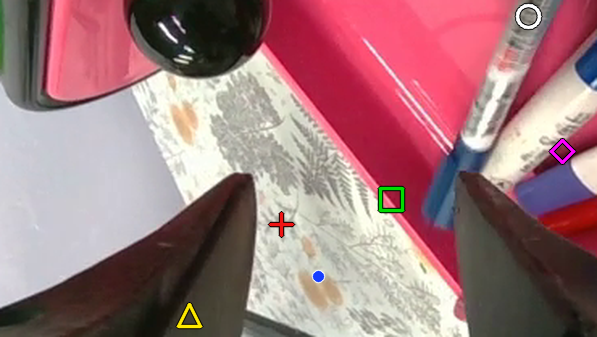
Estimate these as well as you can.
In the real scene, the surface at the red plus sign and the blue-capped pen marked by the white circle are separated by 446 mm, point to point.
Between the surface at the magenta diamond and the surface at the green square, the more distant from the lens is the surface at the green square.
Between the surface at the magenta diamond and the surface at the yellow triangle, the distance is 136 mm.
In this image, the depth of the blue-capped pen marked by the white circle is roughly 174 mm.
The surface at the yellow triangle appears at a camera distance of 101 mm.
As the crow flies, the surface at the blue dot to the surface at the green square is 356 mm.
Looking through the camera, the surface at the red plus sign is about 606 mm away.
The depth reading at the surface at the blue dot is 589 mm.
